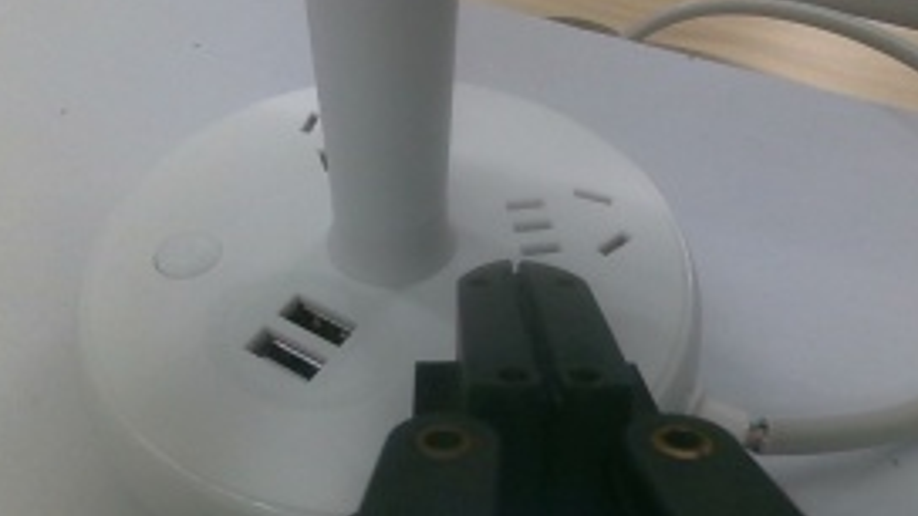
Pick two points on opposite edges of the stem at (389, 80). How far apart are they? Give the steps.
True span ≈ 2.0 cm
Opposite edges: (315, 80), (450, 80)
Apparent span = 450 − 315 = 135 px
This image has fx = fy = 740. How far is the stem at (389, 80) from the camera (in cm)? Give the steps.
Depth = focal length × true span ÷ apparent span = 740 × 2.0 ÷ 135 = 11.0 cm
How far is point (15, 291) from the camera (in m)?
0.168
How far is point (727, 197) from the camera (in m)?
0.197
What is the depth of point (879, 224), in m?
0.192
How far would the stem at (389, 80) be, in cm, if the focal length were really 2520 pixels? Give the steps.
Depth = focal length × true span ÷ apparent span = 2520 × 2.0 ÷ 135 = 37.3 cm
